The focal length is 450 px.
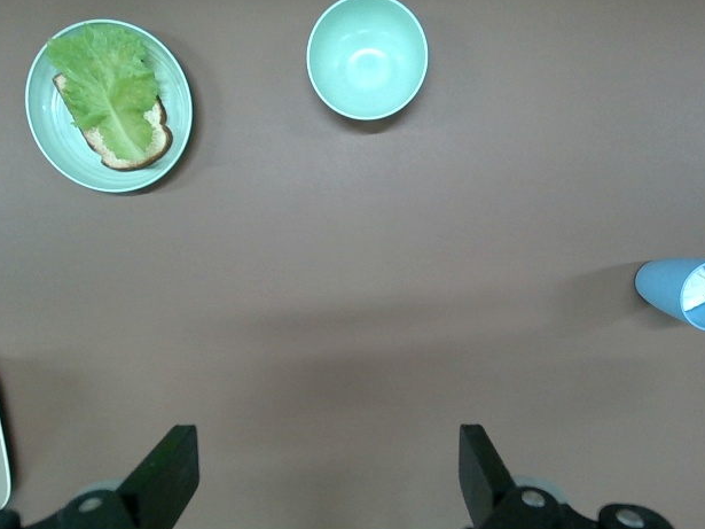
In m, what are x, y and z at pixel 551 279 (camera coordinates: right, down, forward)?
(0.262, 0.020, 0.579)

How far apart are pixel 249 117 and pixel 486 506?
0.536 metres

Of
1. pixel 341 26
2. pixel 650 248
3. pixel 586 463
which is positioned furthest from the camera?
pixel 586 463

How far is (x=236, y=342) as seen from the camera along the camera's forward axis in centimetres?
59.8

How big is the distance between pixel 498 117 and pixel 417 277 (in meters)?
0.225

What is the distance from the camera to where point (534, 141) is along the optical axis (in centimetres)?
55.7

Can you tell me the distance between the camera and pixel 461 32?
54.3 cm

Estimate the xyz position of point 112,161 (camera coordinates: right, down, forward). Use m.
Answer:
(-0.296, -0.127, 0.549)

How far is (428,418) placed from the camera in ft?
1.987

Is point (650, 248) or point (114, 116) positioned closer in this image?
point (114, 116)

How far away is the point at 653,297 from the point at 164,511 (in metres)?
0.591

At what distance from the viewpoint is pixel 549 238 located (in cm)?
57.2

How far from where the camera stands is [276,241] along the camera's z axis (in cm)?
58.0

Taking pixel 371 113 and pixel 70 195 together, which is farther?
pixel 70 195

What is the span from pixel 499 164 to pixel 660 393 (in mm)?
384

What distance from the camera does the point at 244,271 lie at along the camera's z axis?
1.920 ft

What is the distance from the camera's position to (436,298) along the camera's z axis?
58.5cm

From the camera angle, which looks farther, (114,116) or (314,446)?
(314,446)

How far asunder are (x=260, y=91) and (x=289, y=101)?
38mm

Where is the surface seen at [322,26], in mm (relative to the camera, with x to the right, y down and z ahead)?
(-34, -272, 508)

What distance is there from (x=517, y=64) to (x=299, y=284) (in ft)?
1.275

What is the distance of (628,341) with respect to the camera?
0.587m

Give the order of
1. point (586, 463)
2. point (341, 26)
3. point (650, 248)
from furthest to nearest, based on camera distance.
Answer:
point (586, 463) → point (650, 248) → point (341, 26)
